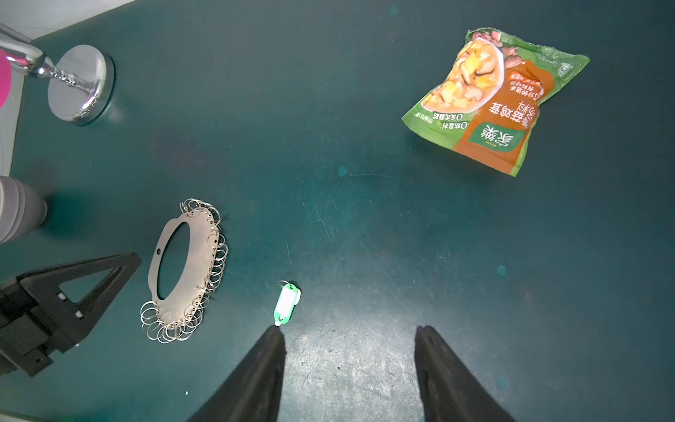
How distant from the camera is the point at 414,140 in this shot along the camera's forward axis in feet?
0.98

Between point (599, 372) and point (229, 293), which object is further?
point (229, 293)

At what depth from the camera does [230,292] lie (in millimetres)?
336

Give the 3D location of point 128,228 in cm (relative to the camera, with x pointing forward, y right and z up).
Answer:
(40.6, -37.5, -3.8)

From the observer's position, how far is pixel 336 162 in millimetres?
323

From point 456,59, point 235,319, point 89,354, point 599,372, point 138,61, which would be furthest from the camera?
point 138,61

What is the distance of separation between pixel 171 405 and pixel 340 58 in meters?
0.52

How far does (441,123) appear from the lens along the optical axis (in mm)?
271

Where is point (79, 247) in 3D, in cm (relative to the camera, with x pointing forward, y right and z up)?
(43.1, -48.7, -7.2)

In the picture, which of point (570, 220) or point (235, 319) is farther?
point (235, 319)

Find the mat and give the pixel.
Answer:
[364, 218]

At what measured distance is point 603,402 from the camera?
21.8 centimetres

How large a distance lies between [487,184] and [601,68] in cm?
16.7

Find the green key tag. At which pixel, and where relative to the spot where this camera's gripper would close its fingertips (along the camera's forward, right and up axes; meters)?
[287,302], offset (0.214, -0.077, -0.068)

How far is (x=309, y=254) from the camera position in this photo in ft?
1.03

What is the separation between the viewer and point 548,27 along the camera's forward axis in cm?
28.0

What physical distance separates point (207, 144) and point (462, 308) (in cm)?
42.7

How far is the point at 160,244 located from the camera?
0.38 m

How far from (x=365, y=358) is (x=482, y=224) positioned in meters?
0.20
